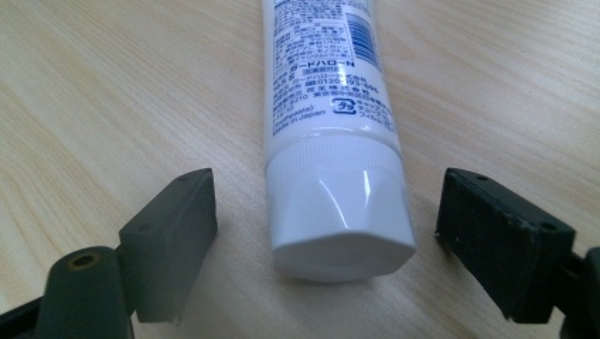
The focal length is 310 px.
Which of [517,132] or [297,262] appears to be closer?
[297,262]

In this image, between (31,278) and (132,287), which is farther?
(31,278)

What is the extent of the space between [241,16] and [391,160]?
126mm

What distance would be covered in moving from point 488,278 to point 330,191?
1.68 inches

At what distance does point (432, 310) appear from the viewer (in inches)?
3.63

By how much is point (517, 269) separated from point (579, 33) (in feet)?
0.516

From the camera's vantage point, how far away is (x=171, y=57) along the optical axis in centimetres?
14.6

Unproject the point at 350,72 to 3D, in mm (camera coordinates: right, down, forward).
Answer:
(15, -28, 90)

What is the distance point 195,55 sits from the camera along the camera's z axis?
0.479 ft

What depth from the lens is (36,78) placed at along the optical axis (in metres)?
0.140

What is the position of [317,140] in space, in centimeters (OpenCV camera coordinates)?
(0.4, -0.7, 7.6)

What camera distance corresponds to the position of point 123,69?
0.465 feet

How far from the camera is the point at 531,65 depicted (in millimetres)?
142

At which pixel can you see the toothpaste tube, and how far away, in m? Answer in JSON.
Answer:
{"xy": [326, 92], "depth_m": 0.085}

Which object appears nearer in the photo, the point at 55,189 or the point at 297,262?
the point at 297,262

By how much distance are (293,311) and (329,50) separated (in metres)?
0.082

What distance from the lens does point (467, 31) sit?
15.4 cm

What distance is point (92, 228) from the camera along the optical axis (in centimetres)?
10.5
